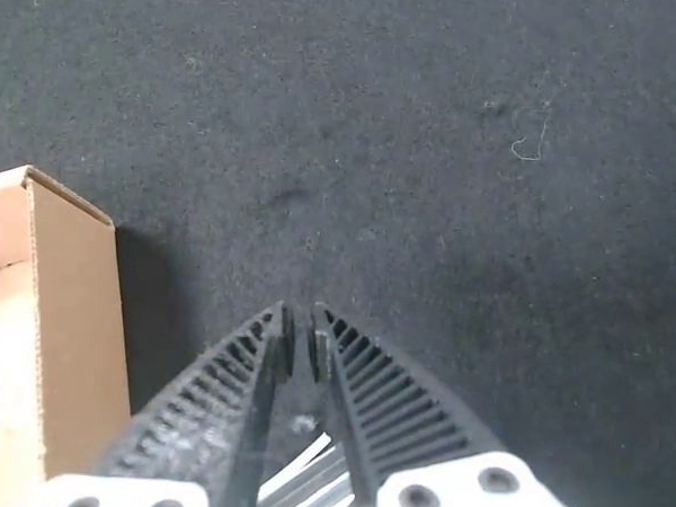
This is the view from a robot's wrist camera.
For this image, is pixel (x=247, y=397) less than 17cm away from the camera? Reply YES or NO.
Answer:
YES
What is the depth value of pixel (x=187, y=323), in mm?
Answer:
Approx. 215mm
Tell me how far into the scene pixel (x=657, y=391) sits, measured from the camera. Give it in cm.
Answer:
Approx. 16.8cm
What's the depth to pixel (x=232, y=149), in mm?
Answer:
Approx. 235mm
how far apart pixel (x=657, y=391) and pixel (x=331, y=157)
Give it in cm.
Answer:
Approx. 14.9cm
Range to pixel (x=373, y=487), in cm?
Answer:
Approx. 8.0cm
